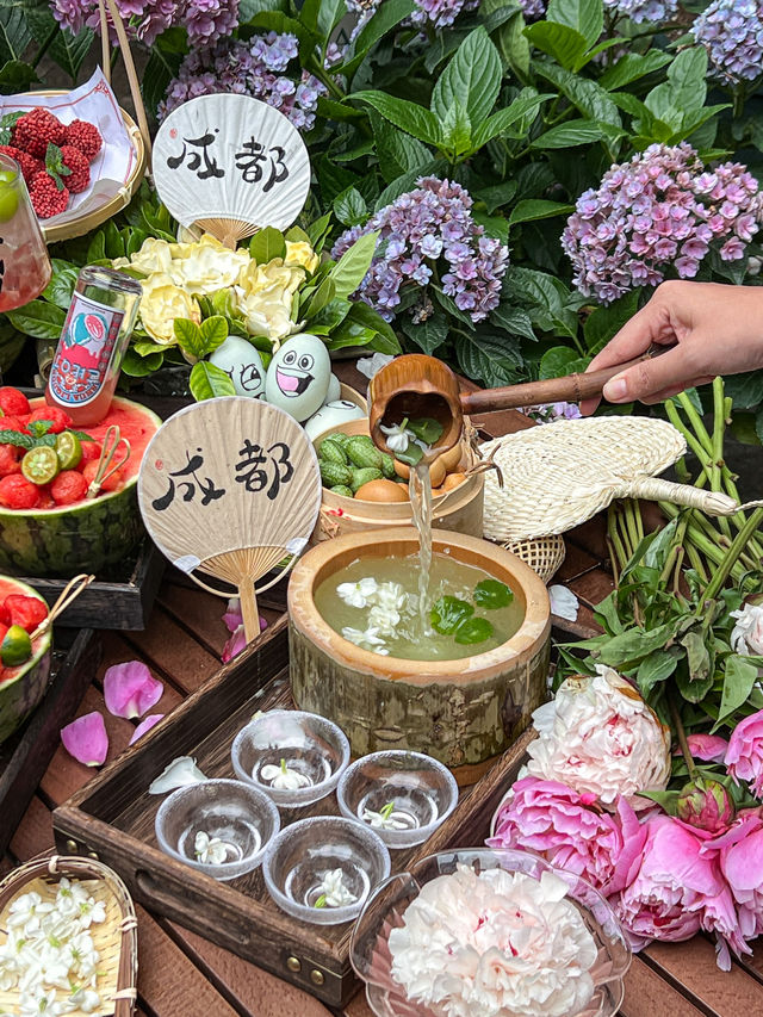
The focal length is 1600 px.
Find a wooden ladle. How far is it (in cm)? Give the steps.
Location: (450, 402)
Endpoints: (371, 404), (664, 347)
Apparent size = √((664 − 371)² + (404 − 347)²) = 298 px
Real size ≈ 26.2 cm
Depth = focal length × real size / apparent size = 1600 × 26.2 / 298 = 140.7 cm
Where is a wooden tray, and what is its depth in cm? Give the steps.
Location: (240, 898)
Endpoints: (86, 787), (479, 841)
Apparent size = √((479 − 86)² + (841 − 787)²) = 397 px
Real size ≈ 31.5 cm
Depth = focal length × real size / apparent size = 1600 × 31.5 / 397 = 127.0 cm
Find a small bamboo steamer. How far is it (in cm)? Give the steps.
Location: (397, 513)
Endpoints: (323, 500), (482, 510)
Apparent size = √((482 − 323)² + (510 − 500)²) = 159 px
Real size ≈ 15.0 cm
Depth = focal length × real size / apparent size = 1600 × 15.0 / 159 = 150.9 cm
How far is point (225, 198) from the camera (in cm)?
181.5
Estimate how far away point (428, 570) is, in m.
1.425
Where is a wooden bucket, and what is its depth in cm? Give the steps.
Location: (420, 687)
Endpoints: (289, 620), (541, 701)
Apparent size = √((541 − 289)² + (701 − 620)²) = 265 px
Real size ≈ 22.0 cm
Depth = focal length × real size / apparent size = 1600 × 22.0 / 265 = 132.8 cm
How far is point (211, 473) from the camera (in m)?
1.453
